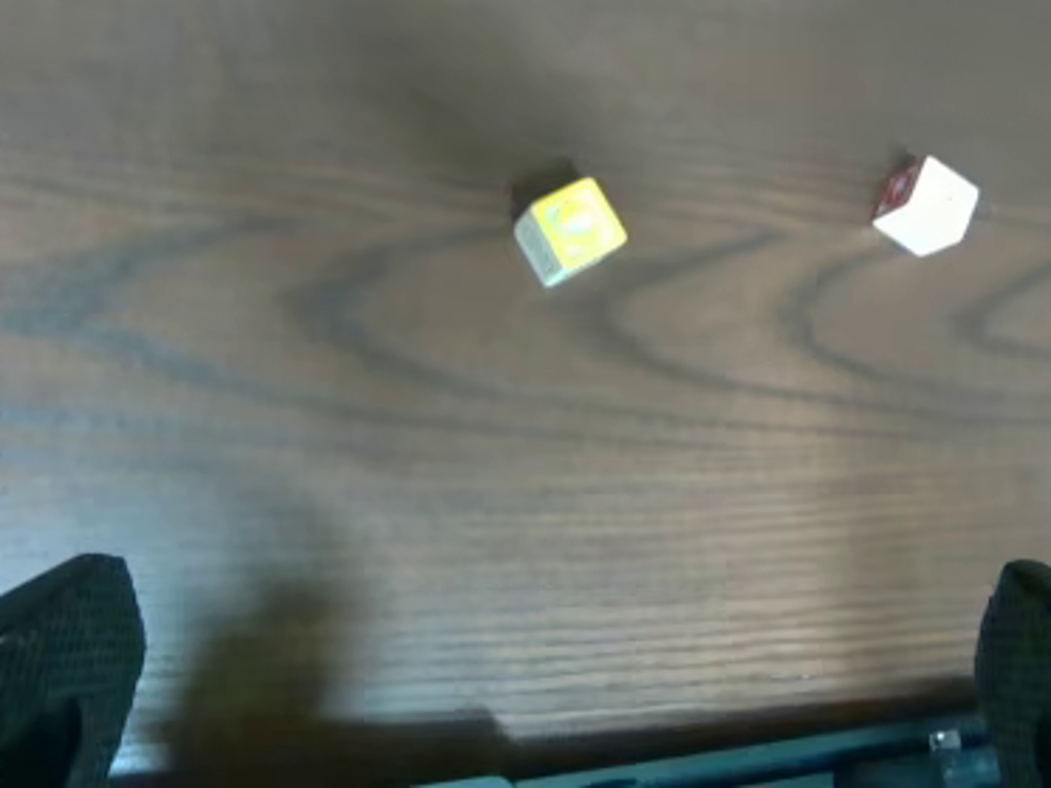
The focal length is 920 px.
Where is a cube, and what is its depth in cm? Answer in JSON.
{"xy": [930, 196], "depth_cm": 41.3}
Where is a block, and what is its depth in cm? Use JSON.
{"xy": [566, 227], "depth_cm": 35.9}
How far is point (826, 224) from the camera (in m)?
0.428
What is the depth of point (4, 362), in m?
0.320
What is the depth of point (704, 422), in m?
0.388
